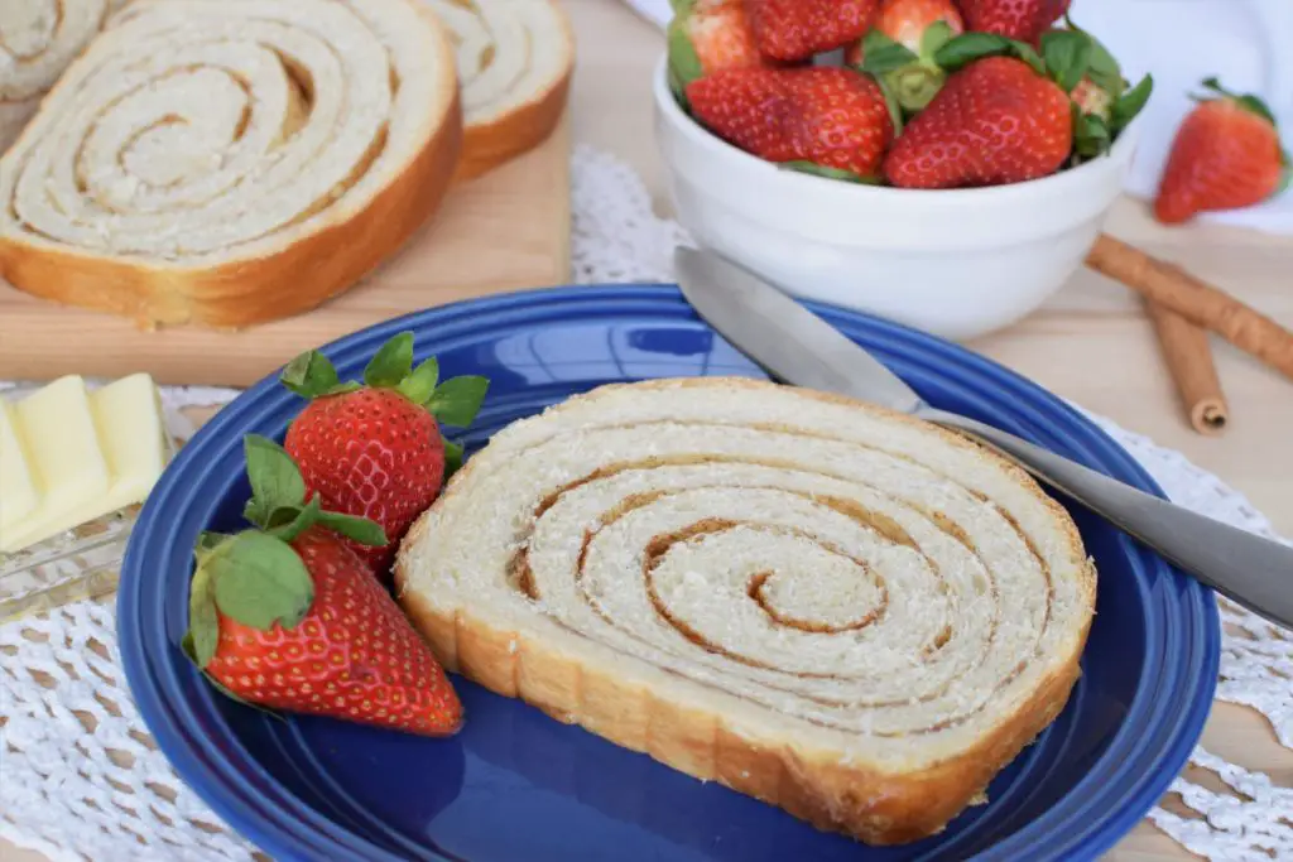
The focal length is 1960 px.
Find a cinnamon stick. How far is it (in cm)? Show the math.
Location: (1191, 369)
Edge pixels: (1150, 301), (1220, 433)
Span in pixels = sqrt((1220 - 1150)**2 + (433 - 301)**2) = 149 px
True span ~ 3.6 cm
Distance from the camera = focal length * true span / span in pixels = 1960 * 3.6 / 149 = 47.4 cm
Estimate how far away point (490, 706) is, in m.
0.361
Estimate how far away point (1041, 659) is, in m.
0.348
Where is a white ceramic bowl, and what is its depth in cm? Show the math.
Location: (892, 229)
Edge pixels: (674, 198), (1085, 256)
Span in pixels = sqrt((1085 - 674)**2 + (256 - 198)**2) = 415 px
True span ~ 9.2 cm
Distance from the camera = focal length * true span / span in pixels = 1960 * 9.2 / 415 = 43.5 cm
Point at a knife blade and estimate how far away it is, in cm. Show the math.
Location: (786, 332)
Edge pixels: (674, 263), (917, 410)
Span in pixels = sqrt((917 - 674)**2 + (410 - 263)**2) = 284 px
True span ~ 6.2 cm
Distance from the camera = focal length * true span / span in pixels = 1960 * 6.2 / 284 = 42.8 cm
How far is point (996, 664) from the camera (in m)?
0.349
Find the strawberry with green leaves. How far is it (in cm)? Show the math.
Location: (308, 614)
Edge pixels: (235, 534), (432, 736)
Span in pixels = sqrt((432 - 235)**2 + (736 - 534)**2) = 282 px
True span ~ 4.8 cm
Distance from the camera = focal length * true span / span in pixels = 1960 * 4.8 / 282 = 33.4 cm
